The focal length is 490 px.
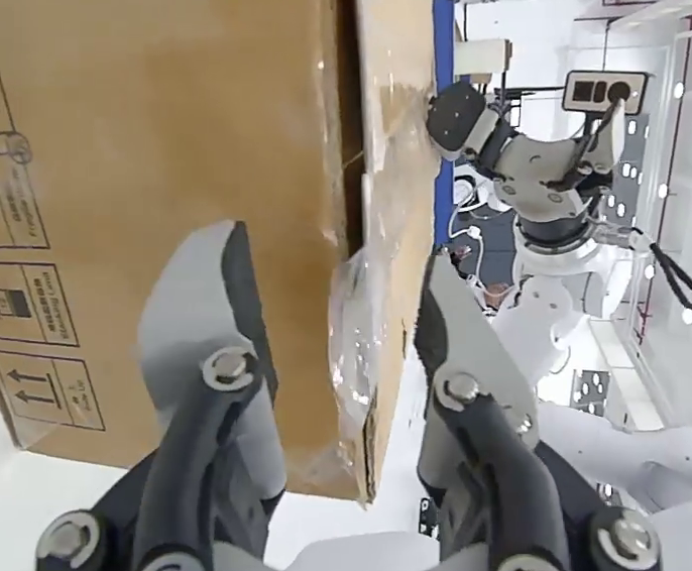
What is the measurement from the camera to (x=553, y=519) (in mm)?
68

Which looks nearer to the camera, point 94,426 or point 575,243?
point 94,426

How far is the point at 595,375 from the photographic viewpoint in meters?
7.36

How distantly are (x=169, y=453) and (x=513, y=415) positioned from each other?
2.39 inches

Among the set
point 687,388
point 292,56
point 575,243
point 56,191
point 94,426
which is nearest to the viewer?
point 292,56

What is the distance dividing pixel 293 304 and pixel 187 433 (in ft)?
0.25

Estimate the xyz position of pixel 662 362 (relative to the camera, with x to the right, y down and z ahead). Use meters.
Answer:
(4.714, 1.151, 7.044)

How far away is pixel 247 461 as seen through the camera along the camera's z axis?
90 mm

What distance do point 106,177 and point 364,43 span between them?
0.09 m

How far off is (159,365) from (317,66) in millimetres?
83

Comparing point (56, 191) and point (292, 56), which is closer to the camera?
point (292, 56)

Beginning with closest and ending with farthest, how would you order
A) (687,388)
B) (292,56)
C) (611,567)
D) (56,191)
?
(611,567)
(292,56)
(56,191)
(687,388)

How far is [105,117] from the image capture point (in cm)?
14.0

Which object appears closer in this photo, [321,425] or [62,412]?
[321,425]

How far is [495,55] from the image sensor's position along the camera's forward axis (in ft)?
3.64

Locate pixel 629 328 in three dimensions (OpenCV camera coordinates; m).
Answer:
(4.578, 0.691, 7.655)

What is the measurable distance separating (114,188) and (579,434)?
26.54 inches

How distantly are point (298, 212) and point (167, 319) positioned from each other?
5.5cm

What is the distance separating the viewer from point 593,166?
1.089 feet

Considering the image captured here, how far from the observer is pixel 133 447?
0.639 feet

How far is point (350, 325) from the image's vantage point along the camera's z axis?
0.15 meters

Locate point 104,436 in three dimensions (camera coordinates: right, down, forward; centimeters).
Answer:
(-9.8, 6.1, 19.4)

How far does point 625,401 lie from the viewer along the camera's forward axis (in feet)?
22.97
